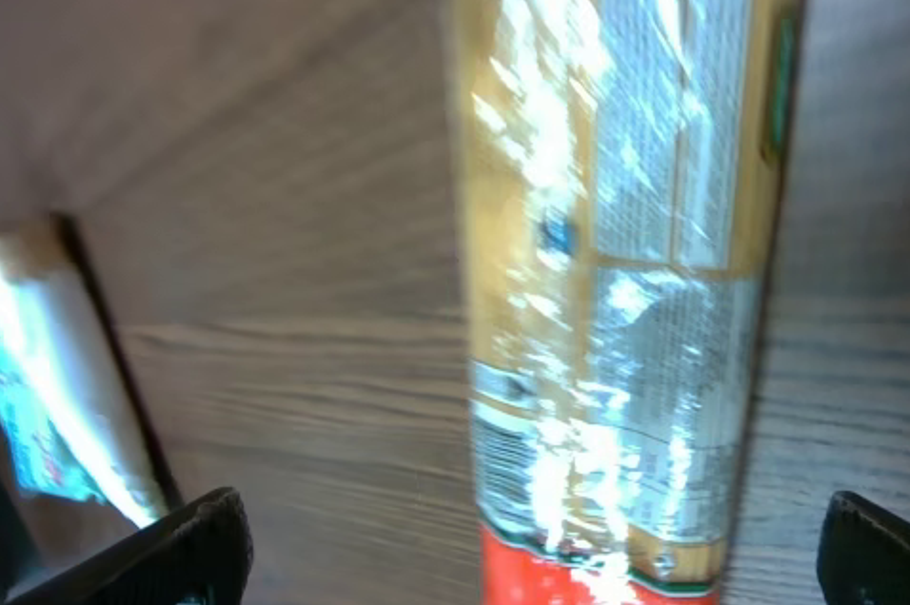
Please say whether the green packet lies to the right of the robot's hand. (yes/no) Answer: No.
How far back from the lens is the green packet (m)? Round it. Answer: 0.40
